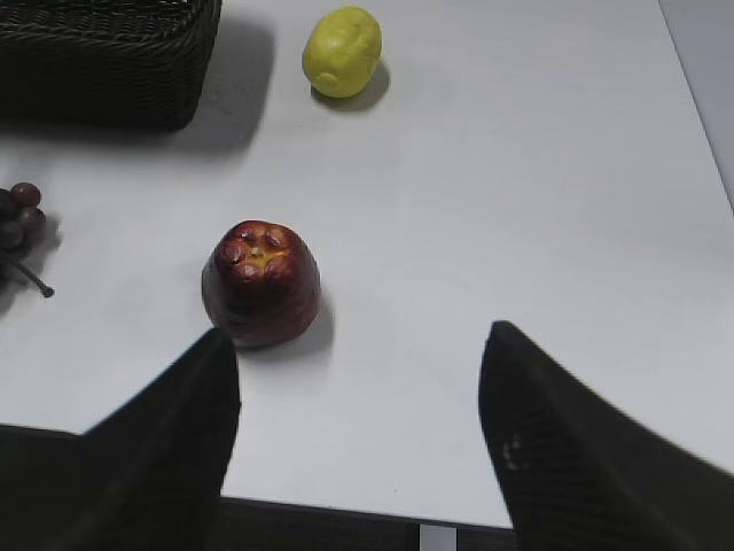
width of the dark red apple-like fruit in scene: 2.8 inches
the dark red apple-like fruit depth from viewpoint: 12.7 inches
